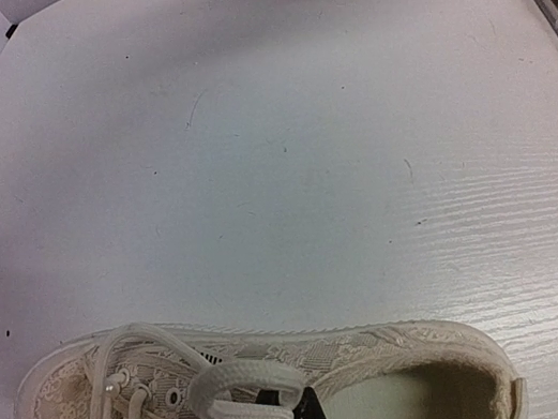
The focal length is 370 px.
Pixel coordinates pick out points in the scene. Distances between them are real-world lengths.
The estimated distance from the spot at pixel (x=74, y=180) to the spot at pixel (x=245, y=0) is 8.6 inches.
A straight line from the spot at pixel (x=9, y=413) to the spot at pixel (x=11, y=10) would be 25.5 inches long.
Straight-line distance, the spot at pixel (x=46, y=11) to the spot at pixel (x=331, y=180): 22.3 inches.
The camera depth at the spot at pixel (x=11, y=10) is 18.6 inches.
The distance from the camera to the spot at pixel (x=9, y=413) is 7.6 inches.
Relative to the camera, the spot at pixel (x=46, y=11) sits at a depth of 17.7 inches.
